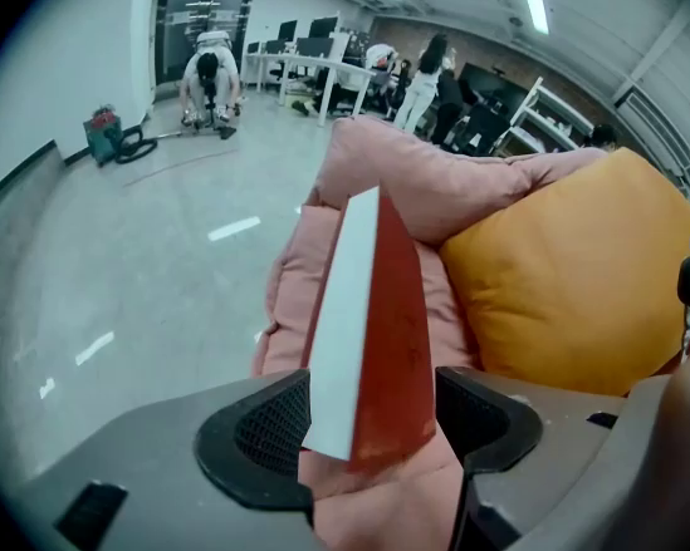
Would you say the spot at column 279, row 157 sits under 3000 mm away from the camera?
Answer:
Yep
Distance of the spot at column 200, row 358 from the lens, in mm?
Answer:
Depth: 523 mm.
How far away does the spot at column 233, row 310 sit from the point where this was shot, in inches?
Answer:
Somewhere near 25.0 in.
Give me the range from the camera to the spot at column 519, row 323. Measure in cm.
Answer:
Close to 17.9 cm.
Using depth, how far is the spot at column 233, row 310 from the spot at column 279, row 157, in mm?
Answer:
~1217 mm
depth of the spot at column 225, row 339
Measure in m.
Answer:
About 0.576 m from the camera.
